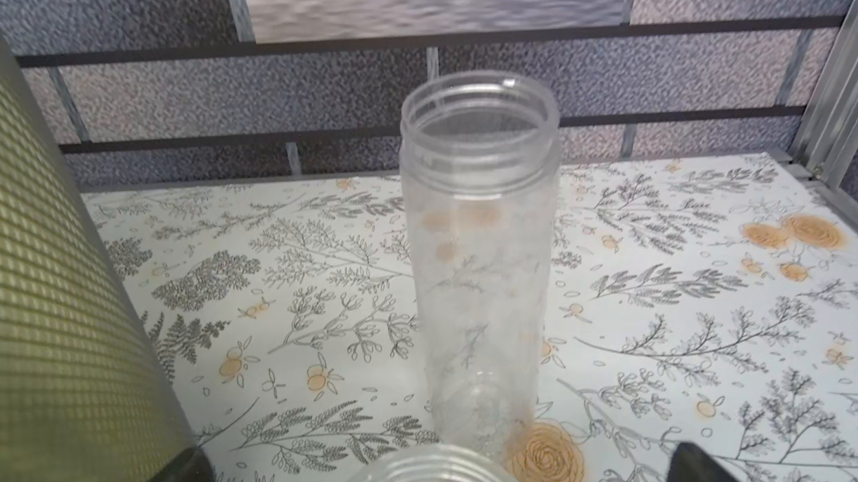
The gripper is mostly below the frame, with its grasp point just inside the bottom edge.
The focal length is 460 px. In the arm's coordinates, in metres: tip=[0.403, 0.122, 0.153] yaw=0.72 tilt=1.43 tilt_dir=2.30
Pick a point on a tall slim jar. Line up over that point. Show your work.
Tall slim jar: pixel (479, 151)
Spot straight below the gripper: below the picture
Error right in the picture ≈ 0.014 m
Error up in the picture ≈ 0.075 m
Picture right, in the arm's axes = (cos(yaw), sin(yaw)) = (cos(0.72), sin(0.72)) = (0.752, 0.659)
Picture up, in the arm's axes = (-sin(yaw), cos(yaw)) = (-0.659, 0.752)
Move = error right · picture right + error up · picture up = 0.014 · (0.752, 0.659) + 0.075 · (-0.659, 0.752) = (-0.039, 0.066) m
New position = tip + move = (0.403, 0.122) + (-0.039, 0.066) = (0.364, 0.188) m
Length of the move = √((-0.039)² + 0.066²) = 0.077 m
Lined up to begin with (within 0.02 m)? 0.077 ≥ 0.02, so no
